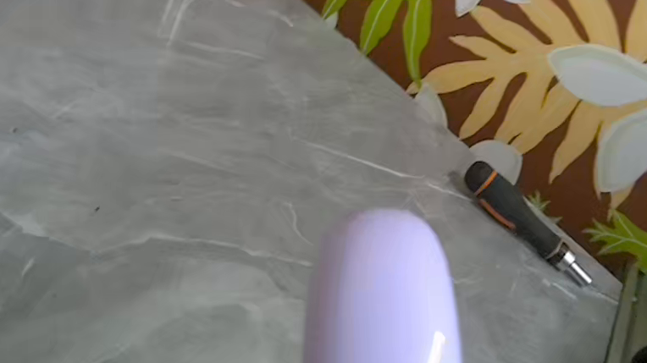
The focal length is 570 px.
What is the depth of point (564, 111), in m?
0.665
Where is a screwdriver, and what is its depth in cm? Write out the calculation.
Pixel: (489, 186)
Edges: (469, 167), (588, 285)
Span in pixels = sqrt((588 - 469)^2 + (285 - 167)^2) = 168 px
Physical span ≈ 15.8 cm
Distance from the camera = focal length * physical span / span in pixels = 570 * 15.8 / 168 = 53.6 cm
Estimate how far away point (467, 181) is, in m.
0.587
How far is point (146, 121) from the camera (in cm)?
43.1
